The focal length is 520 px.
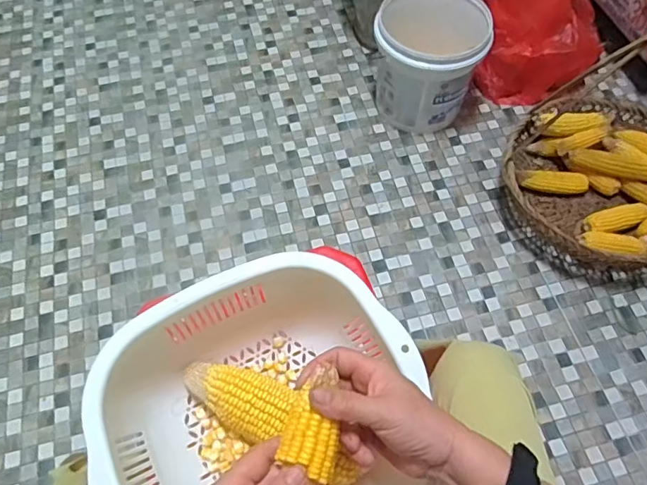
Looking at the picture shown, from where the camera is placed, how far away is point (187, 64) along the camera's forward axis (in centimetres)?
140.4

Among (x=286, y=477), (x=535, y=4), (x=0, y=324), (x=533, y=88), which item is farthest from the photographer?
(x=533, y=88)

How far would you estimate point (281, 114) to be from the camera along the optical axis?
52.79 inches

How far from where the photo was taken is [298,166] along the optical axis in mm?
1271

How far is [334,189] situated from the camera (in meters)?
1.24

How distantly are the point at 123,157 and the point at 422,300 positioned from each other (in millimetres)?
791

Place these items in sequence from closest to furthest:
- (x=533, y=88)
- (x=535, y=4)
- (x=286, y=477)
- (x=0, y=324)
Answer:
(x=286, y=477)
(x=0, y=324)
(x=535, y=4)
(x=533, y=88)

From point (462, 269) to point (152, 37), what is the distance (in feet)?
3.45

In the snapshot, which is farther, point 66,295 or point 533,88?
point 533,88

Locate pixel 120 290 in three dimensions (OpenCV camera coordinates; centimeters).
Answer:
(-43.4, 10.2, 111.5)

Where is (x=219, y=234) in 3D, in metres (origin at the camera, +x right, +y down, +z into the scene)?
(-0.237, -0.018, 1.180)

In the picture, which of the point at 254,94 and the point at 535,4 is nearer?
the point at 535,4

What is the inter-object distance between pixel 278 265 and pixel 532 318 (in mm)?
796

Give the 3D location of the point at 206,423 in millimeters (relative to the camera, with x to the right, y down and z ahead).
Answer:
(-114, 176, 507)

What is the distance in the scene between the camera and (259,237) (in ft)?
3.86

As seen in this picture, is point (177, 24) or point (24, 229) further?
point (177, 24)

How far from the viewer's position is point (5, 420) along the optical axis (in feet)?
3.25

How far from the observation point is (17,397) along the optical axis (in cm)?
100.7

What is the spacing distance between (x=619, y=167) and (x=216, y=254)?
91.9 cm

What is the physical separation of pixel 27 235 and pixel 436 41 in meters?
1.01

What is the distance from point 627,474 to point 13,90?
1.64m

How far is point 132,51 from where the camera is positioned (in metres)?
1.43

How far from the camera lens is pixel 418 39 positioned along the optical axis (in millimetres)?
1154
